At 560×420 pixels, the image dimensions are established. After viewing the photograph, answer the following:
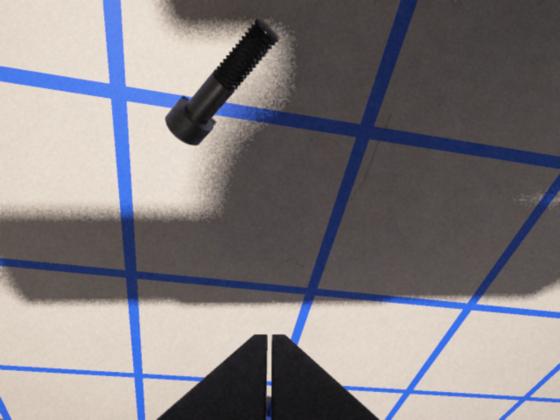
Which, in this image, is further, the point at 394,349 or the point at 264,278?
the point at 394,349

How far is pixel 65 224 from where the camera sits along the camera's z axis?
0.102m

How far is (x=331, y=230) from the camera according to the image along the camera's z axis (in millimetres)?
107

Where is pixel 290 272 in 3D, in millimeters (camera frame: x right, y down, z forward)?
(3, 20, 116)

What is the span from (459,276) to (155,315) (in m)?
0.102

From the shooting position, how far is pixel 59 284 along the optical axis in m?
0.116

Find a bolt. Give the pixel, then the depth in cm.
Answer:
(219, 86), 7.4 cm

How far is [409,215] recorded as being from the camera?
105mm

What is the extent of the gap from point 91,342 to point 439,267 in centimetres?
12.3

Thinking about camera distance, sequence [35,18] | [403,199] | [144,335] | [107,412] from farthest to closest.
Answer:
[107,412]
[144,335]
[403,199]
[35,18]

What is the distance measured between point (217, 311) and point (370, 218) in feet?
0.199

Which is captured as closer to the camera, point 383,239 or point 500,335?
point 383,239

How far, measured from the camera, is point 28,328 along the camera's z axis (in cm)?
12.7

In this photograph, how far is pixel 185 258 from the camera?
4.38 inches

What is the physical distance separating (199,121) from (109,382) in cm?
12.4

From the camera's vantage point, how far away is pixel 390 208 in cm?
10.3

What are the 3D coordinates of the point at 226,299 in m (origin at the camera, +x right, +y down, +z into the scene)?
(-0.018, 0.030, 0.123)

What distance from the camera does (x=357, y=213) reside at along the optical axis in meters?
0.104
